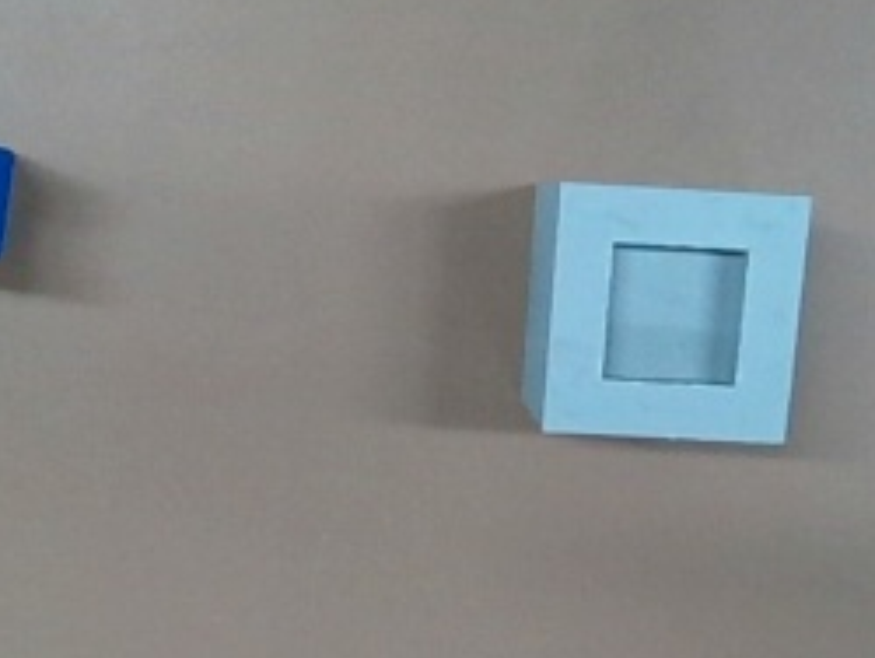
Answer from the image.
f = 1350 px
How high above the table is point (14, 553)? 0.0 centimeters.
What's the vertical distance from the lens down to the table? 56.5 centimeters.
